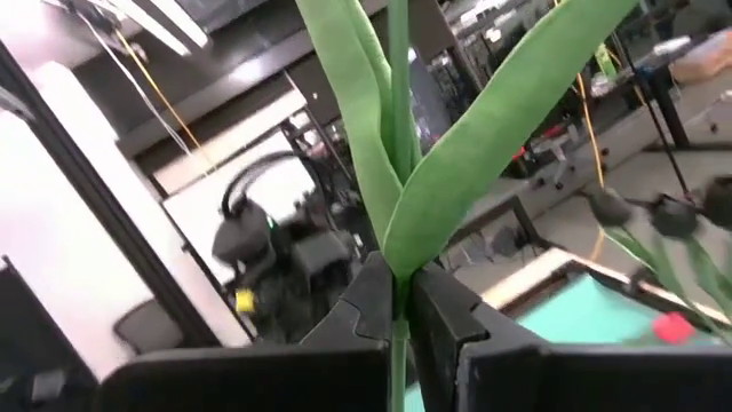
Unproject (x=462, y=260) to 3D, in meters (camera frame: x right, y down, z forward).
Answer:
(0.752, 0.454, 3.124)

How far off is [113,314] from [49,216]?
0.898 metres

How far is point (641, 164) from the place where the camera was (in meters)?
3.040

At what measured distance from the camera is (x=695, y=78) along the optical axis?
11.311ft

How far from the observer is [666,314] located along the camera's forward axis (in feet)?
1.988

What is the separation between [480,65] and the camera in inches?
145.79

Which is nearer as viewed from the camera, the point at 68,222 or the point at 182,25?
the point at 182,25

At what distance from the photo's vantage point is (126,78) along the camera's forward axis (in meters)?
3.283

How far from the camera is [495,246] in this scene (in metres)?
2.951

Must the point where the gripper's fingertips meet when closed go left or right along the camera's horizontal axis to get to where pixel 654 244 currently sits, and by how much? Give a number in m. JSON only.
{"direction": "right", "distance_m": 0.273}

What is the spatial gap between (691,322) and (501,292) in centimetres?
40.0

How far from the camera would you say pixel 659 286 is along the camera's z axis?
0.657 m

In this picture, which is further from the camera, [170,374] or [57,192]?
[57,192]

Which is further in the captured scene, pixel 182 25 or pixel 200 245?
pixel 200 245

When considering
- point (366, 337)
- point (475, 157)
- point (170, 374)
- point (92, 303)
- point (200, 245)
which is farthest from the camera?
point (200, 245)

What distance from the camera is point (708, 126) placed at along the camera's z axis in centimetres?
295.5

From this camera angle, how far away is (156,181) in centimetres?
345.6

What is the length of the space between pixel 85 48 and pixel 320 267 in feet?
12.919

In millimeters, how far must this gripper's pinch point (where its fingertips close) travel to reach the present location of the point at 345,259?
217

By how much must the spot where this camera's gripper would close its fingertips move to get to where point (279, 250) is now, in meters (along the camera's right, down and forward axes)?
(-0.099, 0.023, 0.241)

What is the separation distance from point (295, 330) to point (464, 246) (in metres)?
3.079

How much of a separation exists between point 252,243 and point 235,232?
2.3 centimetres

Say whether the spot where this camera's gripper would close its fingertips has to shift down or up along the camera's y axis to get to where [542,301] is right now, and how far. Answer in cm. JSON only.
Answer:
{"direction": "down", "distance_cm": 18.6}

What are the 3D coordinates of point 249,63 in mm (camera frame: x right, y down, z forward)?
(-1139, -1316, 3399)

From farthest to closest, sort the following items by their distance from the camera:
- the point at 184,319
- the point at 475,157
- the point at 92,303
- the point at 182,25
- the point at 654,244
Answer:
the point at 92,303 → the point at 182,25 → the point at 184,319 → the point at 654,244 → the point at 475,157

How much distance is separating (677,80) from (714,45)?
35.3cm

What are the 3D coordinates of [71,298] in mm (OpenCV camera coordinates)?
(-2291, 695, 2779)
